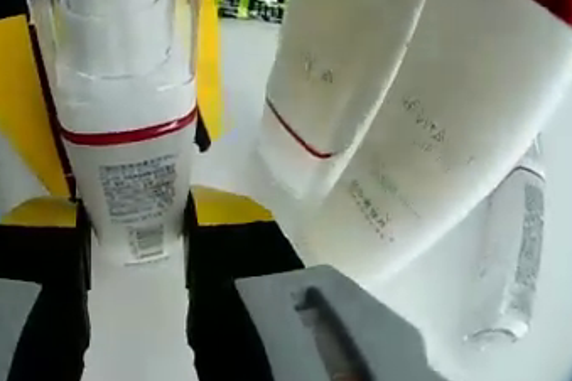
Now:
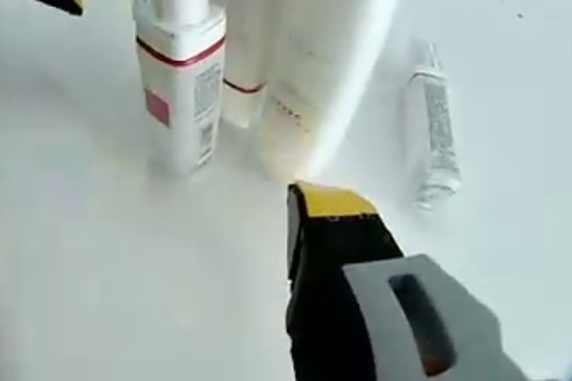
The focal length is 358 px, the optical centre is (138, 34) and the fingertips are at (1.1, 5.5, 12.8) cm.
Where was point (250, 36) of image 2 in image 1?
[338, 78]
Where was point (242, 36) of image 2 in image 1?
[324, 75]
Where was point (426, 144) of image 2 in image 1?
[508, 271]
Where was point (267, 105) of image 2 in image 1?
[341, 180]
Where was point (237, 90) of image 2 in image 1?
[304, 147]
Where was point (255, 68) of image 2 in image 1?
[335, 126]
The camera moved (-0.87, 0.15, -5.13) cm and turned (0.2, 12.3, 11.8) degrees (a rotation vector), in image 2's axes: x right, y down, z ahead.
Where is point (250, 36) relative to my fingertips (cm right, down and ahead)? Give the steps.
Match in image 1: (338, 78)
Lens distortion: too large to triangulate
Depth ≈ 15.8 cm
Right of the camera ≈ 5.1 cm
Down from the camera ≈ 0.1 cm
Offset = (right, down, depth) − fingertips = (5.1, 0.1, 15.8) − (1.1, 5.5, 12.8) = (4.0, -5.4, 3.0) cm
Would closing now pinch that exact spot? no
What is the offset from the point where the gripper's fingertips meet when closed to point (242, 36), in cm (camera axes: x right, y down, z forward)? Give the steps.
Match in image 1: (324, 75)
Lens distortion: too large to triangulate
Depth ≈ 16.1 cm
Right of the camera = (x − centre x) × depth / focal length = (242 − 138) × 16.1 / 358 = 4.7 cm
Down from the camera = (y − centre y) × depth / focal length = (36 − 34) × 16.1 / 358 = 0.1 cm
Offset = (right, down, depth) − fingertips = (4.7, 0.1, 16.1) − (1.1, 5.5, 12.8) = (3.6, -5.4, 3.3) cm
Would closing now pinch that exact spot? no
